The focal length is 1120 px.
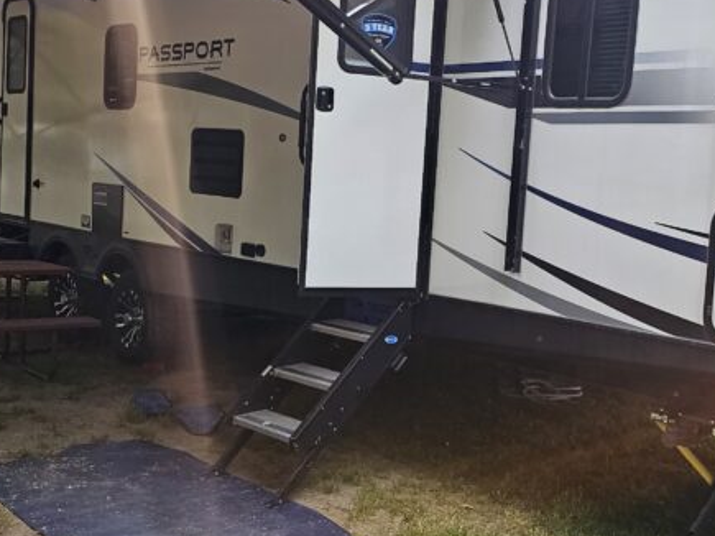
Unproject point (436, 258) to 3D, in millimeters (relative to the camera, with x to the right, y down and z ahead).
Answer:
(355, -41, 5020)

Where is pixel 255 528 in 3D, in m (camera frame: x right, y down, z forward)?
(-0.41, 1.04, 4.47)

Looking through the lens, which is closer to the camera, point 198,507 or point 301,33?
point 198,507

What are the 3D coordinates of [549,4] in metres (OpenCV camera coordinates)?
(0.78, -1.06, 4.50)

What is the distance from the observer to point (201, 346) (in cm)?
742

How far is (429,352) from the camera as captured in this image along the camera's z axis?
539 cm

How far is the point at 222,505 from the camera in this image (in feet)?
15.6

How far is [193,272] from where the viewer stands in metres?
6.71

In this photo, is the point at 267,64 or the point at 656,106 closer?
the point at 656,106

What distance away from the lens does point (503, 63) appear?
4698 mm

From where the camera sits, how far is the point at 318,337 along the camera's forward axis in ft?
19.7

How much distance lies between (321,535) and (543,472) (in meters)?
1.38

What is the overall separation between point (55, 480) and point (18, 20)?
4.50 m

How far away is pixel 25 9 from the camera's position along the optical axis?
823cm

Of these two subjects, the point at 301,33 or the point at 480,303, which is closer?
the point at 480,303

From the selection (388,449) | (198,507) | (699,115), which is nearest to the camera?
(699,115)

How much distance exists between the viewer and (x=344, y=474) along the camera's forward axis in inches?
208

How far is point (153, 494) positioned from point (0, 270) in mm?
2788

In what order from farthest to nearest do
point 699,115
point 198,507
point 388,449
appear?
point 388,449
point 198,507
point 699,115

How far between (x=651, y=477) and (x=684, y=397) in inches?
46.5

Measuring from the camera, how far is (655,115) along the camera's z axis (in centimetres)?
411

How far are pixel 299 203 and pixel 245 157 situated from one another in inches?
23.1

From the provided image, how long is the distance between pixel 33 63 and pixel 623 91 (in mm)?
5268
